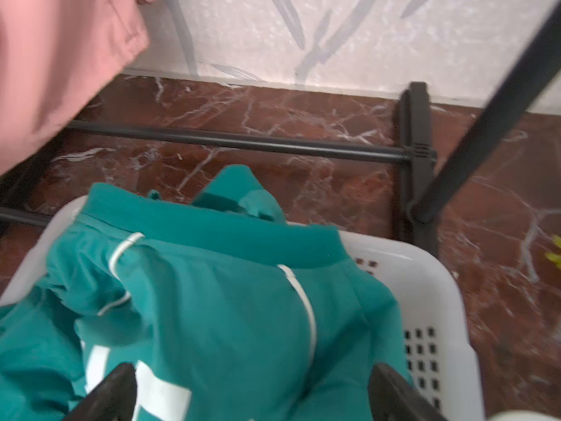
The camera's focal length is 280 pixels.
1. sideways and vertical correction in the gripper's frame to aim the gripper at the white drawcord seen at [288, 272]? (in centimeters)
2.4 right, 2.5 down
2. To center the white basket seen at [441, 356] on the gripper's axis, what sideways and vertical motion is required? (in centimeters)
12.5 right, 7.3 down
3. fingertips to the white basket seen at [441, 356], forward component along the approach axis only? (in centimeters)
6.5
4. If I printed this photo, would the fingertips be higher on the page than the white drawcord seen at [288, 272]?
no
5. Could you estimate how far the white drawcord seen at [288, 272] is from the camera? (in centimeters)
18.2
